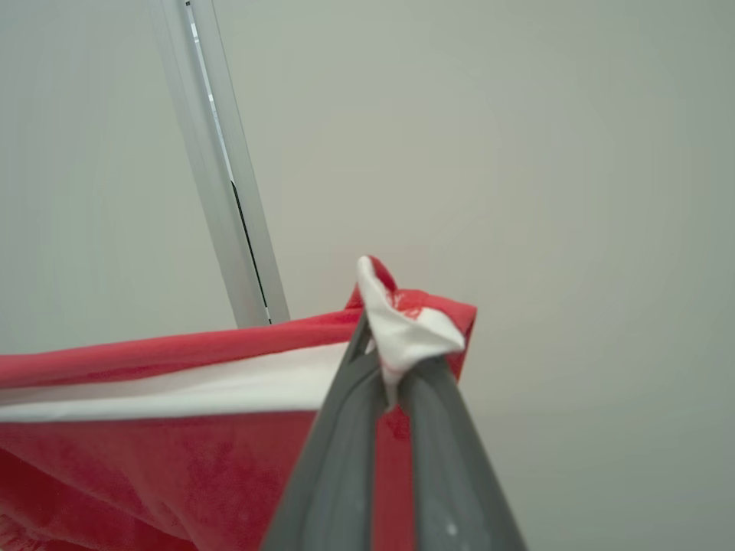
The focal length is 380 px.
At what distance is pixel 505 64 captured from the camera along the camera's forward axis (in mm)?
379

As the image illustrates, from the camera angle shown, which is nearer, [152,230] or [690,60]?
[690,60]

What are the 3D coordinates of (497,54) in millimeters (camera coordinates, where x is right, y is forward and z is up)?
(132, 379, 225)

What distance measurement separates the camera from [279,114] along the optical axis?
439 mm

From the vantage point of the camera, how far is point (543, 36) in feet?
1.201

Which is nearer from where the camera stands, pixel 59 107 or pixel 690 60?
pixel 690 60

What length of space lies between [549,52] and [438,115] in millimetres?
123

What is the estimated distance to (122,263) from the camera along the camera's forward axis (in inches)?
20.39

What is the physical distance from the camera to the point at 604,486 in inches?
17.42

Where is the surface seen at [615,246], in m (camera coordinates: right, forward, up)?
(0.261, 0.388, 0.030)

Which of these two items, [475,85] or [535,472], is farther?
[535,472]

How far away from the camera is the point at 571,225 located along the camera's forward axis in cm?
39.4

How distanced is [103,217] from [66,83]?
0.174 meters

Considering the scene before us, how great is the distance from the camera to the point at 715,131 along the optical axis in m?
0.348

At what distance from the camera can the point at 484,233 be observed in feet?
1.364

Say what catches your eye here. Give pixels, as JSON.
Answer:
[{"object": "garment", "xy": [119, 451]}]

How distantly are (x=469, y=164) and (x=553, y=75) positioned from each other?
117 millimetres

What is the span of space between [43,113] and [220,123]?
256 millimetres
